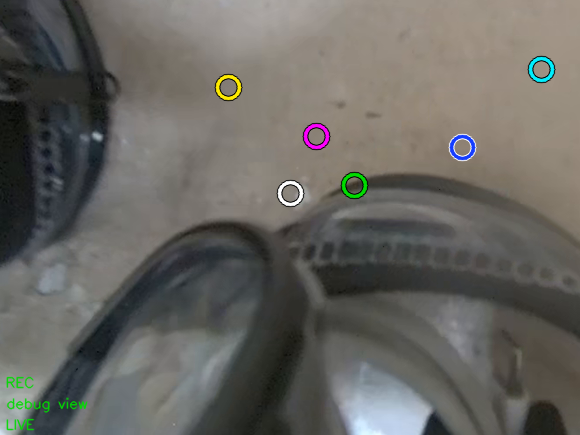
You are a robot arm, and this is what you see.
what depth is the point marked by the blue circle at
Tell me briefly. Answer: 10.3 cm, roughly.
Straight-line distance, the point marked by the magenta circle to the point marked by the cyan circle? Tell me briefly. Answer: I get 4.5 cm.
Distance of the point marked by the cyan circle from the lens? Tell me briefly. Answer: The camera is 9.3 cm from the point marked by the cyan circle.
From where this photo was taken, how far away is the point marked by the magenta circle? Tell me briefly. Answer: I'd estimate 11.7 cm.
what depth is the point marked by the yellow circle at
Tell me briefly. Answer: Depth: 12.4 cm.
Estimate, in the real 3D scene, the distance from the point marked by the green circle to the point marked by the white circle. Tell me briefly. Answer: Roughly 1.5 cm.
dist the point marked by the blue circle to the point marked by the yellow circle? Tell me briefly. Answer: I get 4.8 cm.
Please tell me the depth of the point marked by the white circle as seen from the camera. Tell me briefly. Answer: Approximately 12.3 cm.
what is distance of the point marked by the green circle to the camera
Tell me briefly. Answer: Its depth is about 11.3 cm.
